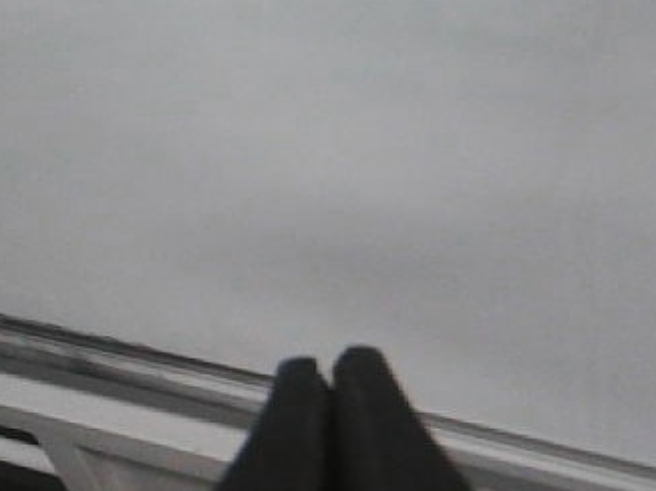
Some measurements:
Question: Is pixel [568, 280] in excess of 20cm from the lens?
[A] No
[B] Yes
Answer: B

Question: camera to pixel [413, 367] distance pls
[A] 56.0cm
[B] 109.9cm
[C] 14.5cm
[D] 28.5cm
Answer: D

Question: closer one? pixel [588, 415] / pixel [51, 304]
[A] pixel [51, 304]
[B] pixel [588, 415]
Answer: B

Question: Give me the range from the camera to pixel [143, 343].
[A] 51.4cm
[B] 32.8cm
[C] 21.0cm
Answer: B

Question: Tell me if pixel [270, 226] is farther away than pixel [616, 139].
[A] Yes
[B] No
Answer: A

Question: what's the real distance pixel [51, 304] to pixel [413, 367]
[A] 12.6cm
[B] 19.4cm
Answer: A

